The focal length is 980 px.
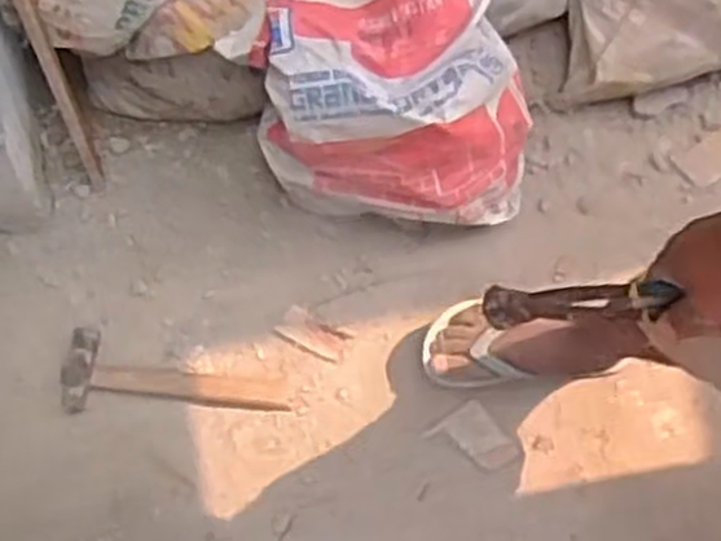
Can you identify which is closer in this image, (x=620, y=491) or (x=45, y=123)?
(x=620, y=491)

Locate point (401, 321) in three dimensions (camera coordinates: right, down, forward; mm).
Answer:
(55, 68, 1316)

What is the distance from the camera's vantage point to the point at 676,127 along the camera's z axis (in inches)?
55.34

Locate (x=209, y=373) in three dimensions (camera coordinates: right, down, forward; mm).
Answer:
(-197, 134, 1272)

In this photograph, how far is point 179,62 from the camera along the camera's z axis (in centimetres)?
126.9

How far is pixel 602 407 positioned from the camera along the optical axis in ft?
4.16

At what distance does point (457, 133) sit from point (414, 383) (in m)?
0.33

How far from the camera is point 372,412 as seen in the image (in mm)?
1257

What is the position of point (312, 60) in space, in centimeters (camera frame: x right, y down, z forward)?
(-5.6, -24.4, 113.6)

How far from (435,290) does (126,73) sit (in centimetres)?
52.9

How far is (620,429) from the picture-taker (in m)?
1.25

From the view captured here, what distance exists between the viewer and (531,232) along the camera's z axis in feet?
4.38

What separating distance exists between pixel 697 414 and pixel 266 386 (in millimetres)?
550

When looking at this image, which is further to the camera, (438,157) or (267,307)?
(267,307)

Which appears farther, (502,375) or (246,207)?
(246,207)

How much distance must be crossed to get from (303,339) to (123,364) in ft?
0.78

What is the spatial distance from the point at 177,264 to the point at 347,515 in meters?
0.41

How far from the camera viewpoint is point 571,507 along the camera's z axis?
3.977 ft

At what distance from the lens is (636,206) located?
134.7 centimetres

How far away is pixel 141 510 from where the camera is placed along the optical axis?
3.958 feet

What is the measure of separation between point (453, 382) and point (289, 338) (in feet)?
0.74
